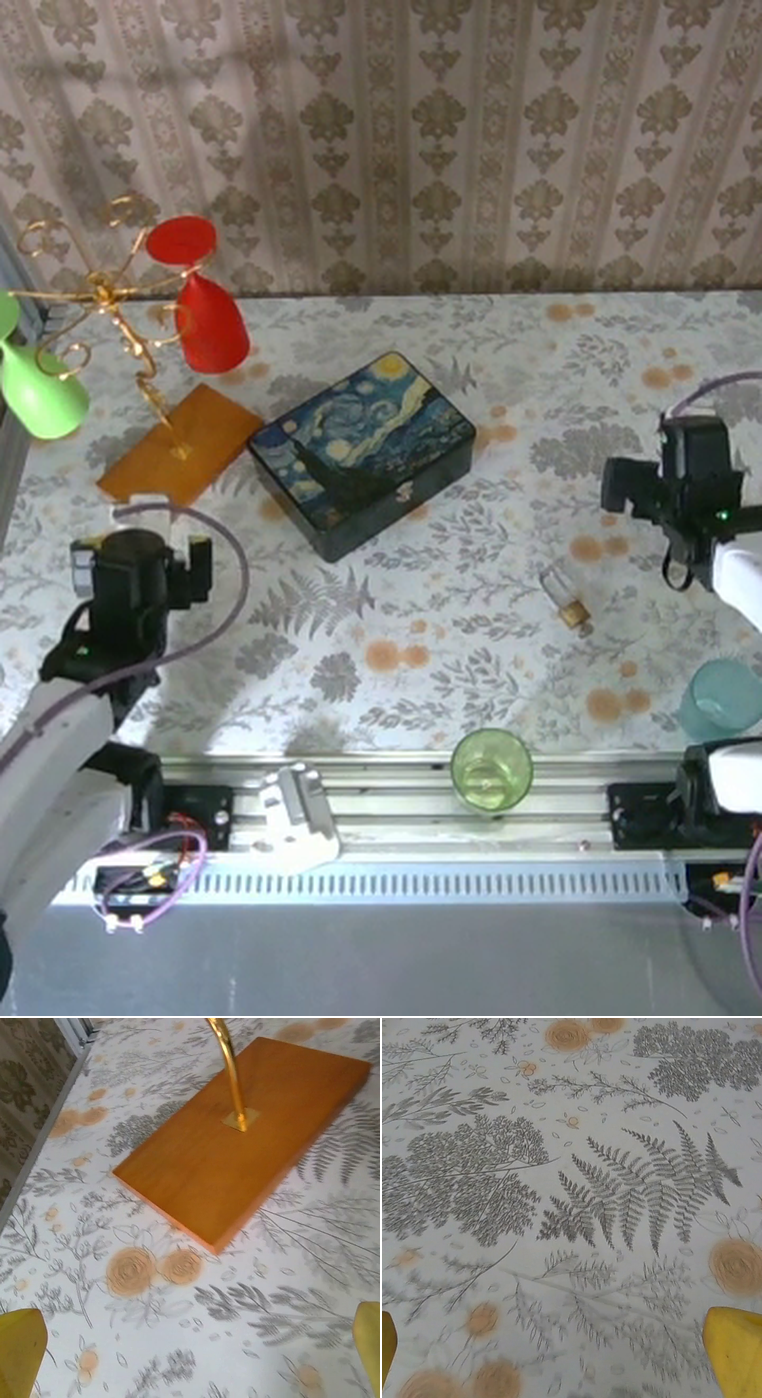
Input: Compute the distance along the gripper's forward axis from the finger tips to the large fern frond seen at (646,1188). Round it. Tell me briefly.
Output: About 6 inches along the axis.
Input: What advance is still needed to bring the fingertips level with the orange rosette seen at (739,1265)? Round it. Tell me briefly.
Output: It's 4 inches.
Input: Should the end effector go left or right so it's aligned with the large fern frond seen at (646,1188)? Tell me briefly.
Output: Right, judging by the image.
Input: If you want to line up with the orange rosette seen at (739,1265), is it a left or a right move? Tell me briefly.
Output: Should be right.
